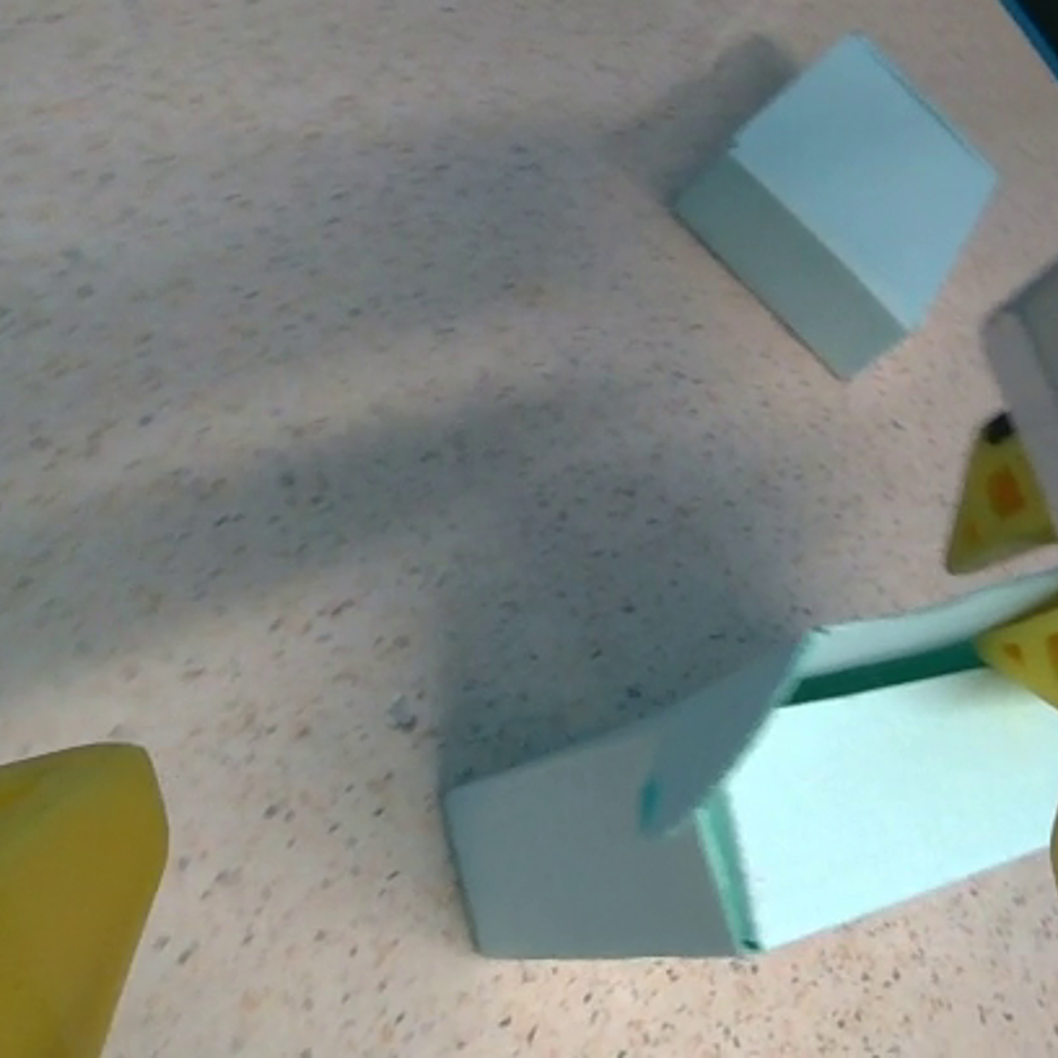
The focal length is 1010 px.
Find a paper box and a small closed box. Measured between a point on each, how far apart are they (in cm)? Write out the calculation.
Paper box: pixel (906, 815), depth: about 19.6 cm
Small closed box: pixel (836, 198), depth: about 40.4 cm
Difference in the image plane: about 17.3 cm
Depth difference = 40.4 - 19.6 = 20.8 cm
Total distance = sqrt(difference in the image plane^2 + depth difference^2) = sqrt(17.3^2 + 20.8^2) = 27.1 cm
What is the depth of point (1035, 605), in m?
0.209
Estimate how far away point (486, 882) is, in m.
0.239
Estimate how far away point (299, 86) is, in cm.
34.3
